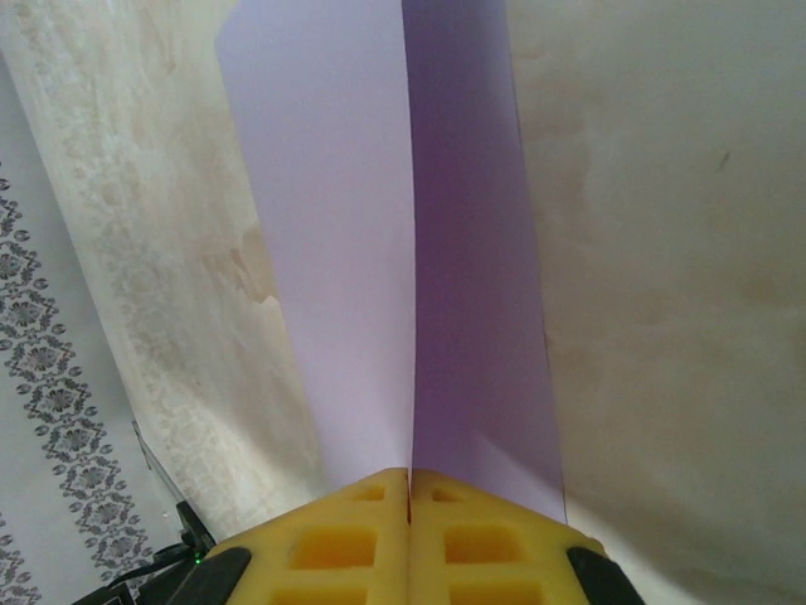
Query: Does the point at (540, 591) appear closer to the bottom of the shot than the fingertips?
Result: Yes.
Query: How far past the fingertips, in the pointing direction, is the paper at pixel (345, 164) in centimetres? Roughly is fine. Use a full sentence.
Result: Only counting the approach direction, the paper at pixel (345, 164) is forward of the fingertip plane by 4 centimeters.
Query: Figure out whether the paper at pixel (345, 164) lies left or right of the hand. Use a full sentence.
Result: In this image, the paper at pixel (345, 164) sits on the gripper's left.
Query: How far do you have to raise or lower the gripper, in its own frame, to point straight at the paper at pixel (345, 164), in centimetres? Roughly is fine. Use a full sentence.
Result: In the tool frame, the vertical correction needed to align with the paper at pixel (345, 164) is 5 centimeters up.
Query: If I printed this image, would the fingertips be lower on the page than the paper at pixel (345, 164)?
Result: Yes.
